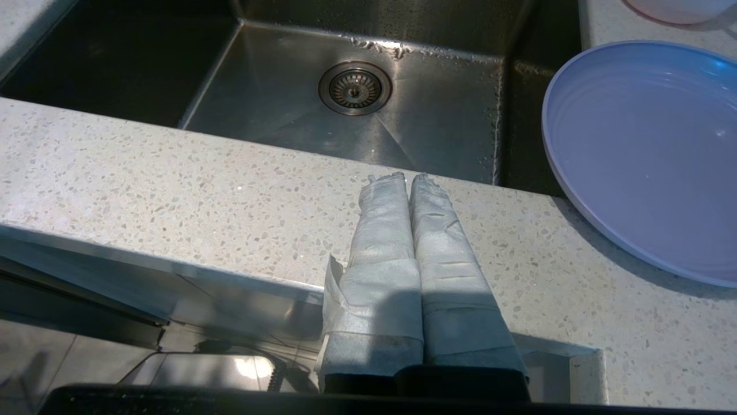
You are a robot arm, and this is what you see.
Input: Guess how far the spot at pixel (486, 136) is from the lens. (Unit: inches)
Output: 22.3 in
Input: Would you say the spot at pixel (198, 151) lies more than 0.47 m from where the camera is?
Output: No
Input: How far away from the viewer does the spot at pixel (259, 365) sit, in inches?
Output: 29.1 in
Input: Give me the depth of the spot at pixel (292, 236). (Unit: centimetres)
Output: 24.9 cm
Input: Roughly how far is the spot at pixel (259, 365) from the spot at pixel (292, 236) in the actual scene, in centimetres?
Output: 59.5 cm
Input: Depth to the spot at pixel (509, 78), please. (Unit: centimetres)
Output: 59.5 cm
